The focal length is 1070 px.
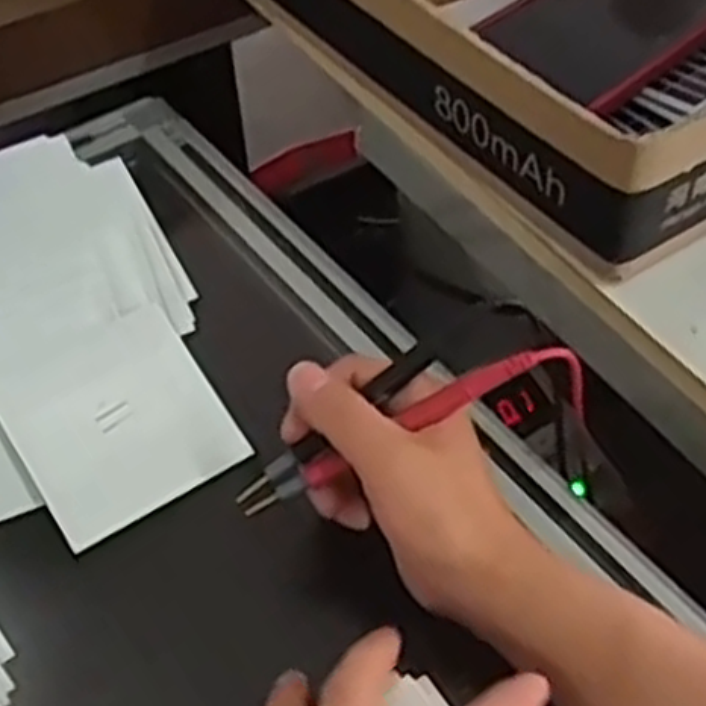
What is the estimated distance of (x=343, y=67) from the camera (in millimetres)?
581

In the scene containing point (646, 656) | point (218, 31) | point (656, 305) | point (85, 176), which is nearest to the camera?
point (646, 656)

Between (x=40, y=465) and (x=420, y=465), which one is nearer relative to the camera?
(x=420, y=465)

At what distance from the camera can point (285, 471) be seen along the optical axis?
0.427 meters

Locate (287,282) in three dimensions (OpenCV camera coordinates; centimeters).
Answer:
(-3.5, -3.7, 57.6)

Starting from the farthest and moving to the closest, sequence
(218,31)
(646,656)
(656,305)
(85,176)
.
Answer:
(218,31) > (85,176) > (656,305) > (646,656)

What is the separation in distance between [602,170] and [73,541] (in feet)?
0.892

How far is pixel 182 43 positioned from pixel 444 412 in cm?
38.2

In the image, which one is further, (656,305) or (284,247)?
(284,247)

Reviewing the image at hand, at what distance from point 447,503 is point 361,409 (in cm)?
4.9

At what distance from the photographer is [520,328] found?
704 mm

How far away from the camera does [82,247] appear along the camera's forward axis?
20.91 inches

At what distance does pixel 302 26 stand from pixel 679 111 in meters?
0.219

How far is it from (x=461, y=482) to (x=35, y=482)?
0.193 metres

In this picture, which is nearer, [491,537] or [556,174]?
[491,537]

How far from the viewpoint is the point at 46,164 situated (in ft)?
1.940

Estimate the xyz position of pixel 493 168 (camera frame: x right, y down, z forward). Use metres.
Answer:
(0.066, -0.086, 0.503)

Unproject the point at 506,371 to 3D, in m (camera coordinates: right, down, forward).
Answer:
(0.058, 0.007, 0.403)

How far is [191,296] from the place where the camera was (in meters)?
0.553

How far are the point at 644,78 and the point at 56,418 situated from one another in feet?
1.038

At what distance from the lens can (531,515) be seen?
46.5cm

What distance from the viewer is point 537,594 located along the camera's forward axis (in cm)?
38.4

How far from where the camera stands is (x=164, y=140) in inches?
25.95
